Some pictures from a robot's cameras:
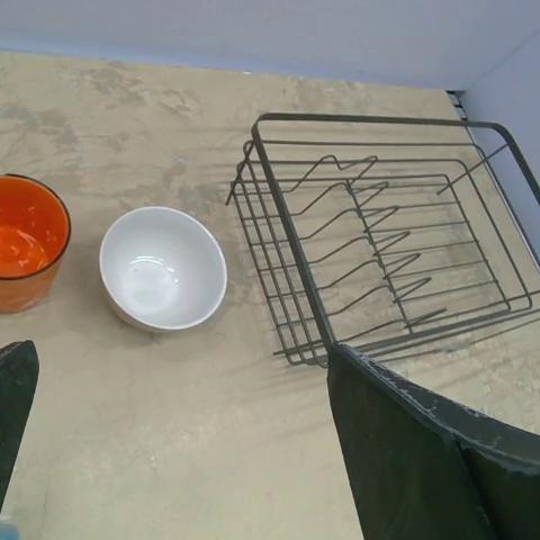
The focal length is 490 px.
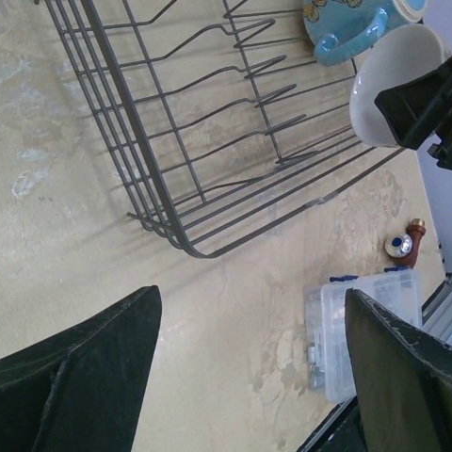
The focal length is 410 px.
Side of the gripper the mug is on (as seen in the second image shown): right
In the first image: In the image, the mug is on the left.
